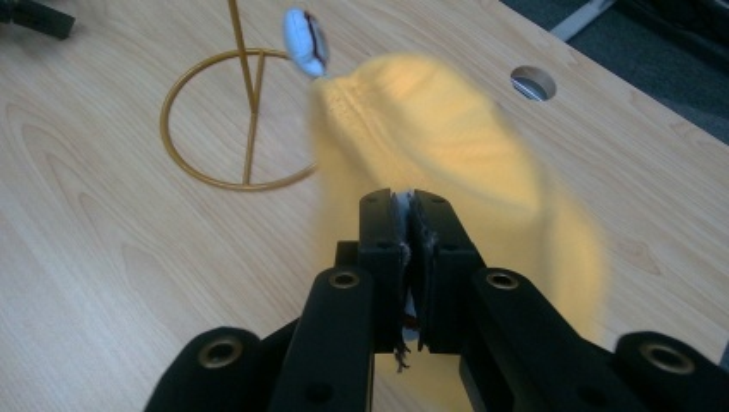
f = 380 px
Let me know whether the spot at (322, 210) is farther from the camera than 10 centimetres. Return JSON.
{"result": true}
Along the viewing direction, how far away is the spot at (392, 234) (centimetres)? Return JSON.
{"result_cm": 8.5}
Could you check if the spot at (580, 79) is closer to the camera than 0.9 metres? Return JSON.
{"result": true}
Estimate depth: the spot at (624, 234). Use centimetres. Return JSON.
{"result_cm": 32.0}
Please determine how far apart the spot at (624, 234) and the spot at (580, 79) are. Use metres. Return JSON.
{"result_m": 0.180}
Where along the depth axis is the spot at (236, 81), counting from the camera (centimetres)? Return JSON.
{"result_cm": 35.3}
